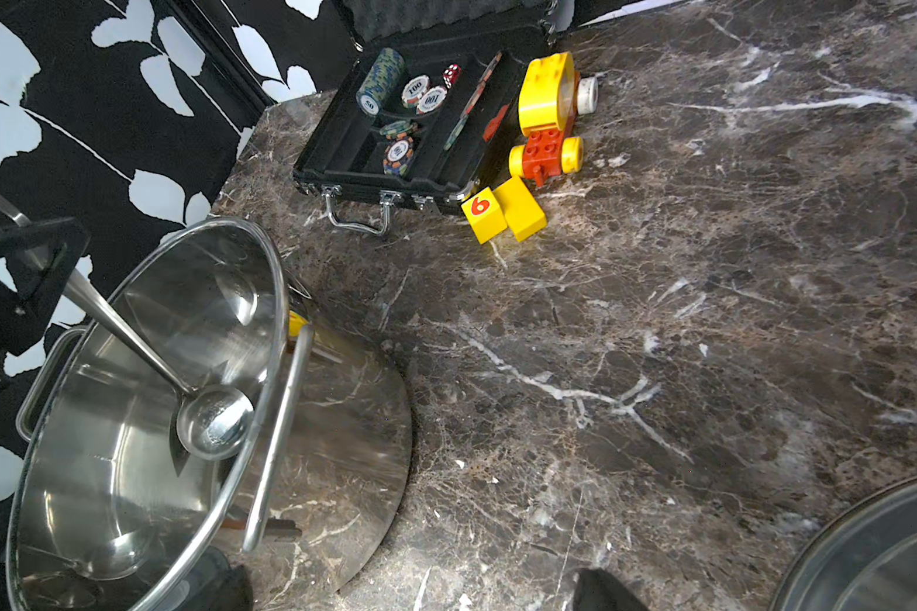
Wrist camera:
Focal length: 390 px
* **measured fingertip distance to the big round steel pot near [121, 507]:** 33.0cm
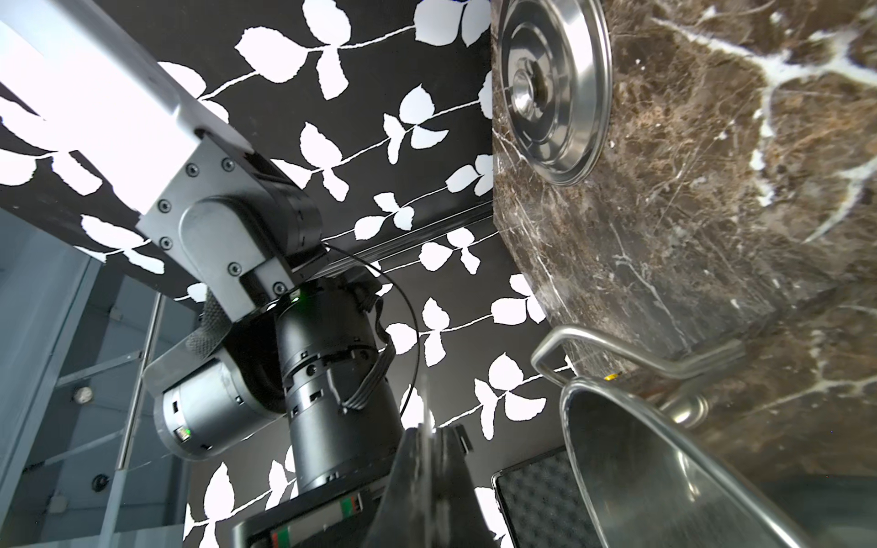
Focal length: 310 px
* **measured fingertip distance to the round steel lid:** 39.8cm
